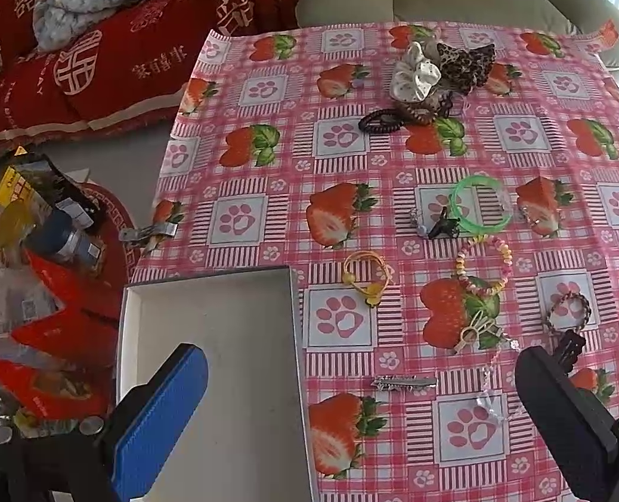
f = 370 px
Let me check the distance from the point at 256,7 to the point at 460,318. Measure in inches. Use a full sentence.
The distance from the point at 256,7 to the point at 460,318 is 40.2 inches.
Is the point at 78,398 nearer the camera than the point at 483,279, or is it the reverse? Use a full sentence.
Of the two, the point at 78,398 and the point at 483,279, the one nearest the camera is the point at 483,279.
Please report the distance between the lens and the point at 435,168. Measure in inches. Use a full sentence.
The camera is separated from the point at 435,168 by 17.1 inches.
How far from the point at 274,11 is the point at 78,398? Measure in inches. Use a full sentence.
The point at 78,398 and the point at 274,11 sit about 42.6 inches from each other.
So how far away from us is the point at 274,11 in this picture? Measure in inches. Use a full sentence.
In camera coordinates, the point at 274,11 has a depth of 36.2 inches.
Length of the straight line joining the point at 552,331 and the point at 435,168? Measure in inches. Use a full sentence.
Measured in 3D, the distance from the point at 552,331 to the point at 435,168 is 9.6 inches.
